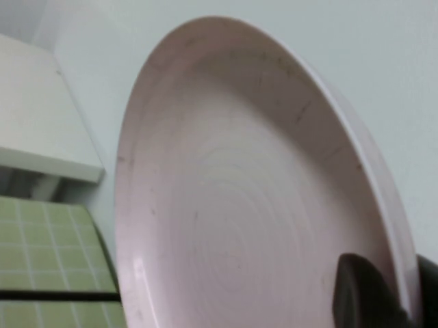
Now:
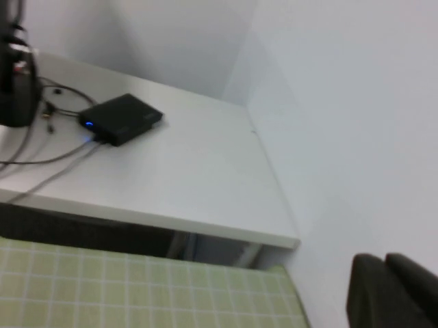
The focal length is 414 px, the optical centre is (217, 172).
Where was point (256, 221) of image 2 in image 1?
[44, 144]
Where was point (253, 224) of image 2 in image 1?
[40, 146]
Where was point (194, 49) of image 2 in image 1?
out of view
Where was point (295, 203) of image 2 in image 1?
[99, 128]
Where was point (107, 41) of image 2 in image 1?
out of view
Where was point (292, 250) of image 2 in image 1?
[96, 185]
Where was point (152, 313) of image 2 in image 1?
out of view
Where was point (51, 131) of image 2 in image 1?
out of view
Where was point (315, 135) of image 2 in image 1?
[118, 42]
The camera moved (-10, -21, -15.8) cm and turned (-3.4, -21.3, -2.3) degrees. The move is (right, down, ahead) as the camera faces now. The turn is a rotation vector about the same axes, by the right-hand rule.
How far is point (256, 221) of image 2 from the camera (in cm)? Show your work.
Match in image 1: (44, 144)
Lens distortion: small
With the camera's turn undone = (44, 144) rotated by (3.4, 21.3, 2.3) degrees = (208, 119)
Parallax in y = 119 - 221 = -102 px
Pixels from centre = 119 - 172 = -53 px
Depth = (focal length * move down - pixels from centre * move ahead) / parallax = (414 * (-21) - (-53) * (-15.8)) / (-102) = (-8694 - 837.4) / (-102) = -9531.4 / (-102) = 93.4 cm
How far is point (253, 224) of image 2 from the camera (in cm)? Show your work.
Match in image 1: (40, 146)
Lens distortion: small
With the camera's turn undone = (40, 146) rotated by (3.4, 21.3, 2.3) degrees = (205, 120)
Parallax in y = 120 - 224 = -104 px
Pixels from centre = 120 - 172 = -52 px
Depth = (focal length * move down - pixels from centre * move ahead) / parallax = (414 * (-21) - (-52) * (-15.8)) / (-104) = (-8694 - 821.6) / (-104) = -9515.6 / (-104) = 91.5 cm
